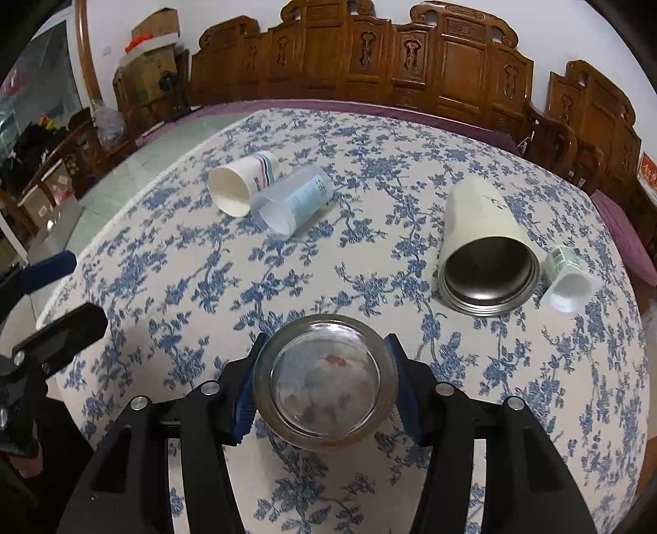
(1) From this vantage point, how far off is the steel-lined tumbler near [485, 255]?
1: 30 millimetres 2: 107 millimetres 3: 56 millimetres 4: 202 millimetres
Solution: 4
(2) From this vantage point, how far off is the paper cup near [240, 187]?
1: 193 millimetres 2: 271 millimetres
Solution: 2
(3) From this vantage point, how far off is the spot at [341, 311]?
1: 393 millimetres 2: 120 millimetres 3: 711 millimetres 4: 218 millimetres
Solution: 4
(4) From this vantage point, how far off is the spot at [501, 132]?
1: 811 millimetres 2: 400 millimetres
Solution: 1
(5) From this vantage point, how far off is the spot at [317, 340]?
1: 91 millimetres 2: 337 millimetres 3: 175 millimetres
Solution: 1
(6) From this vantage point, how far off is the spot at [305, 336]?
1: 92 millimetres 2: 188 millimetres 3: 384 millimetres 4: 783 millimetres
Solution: 1
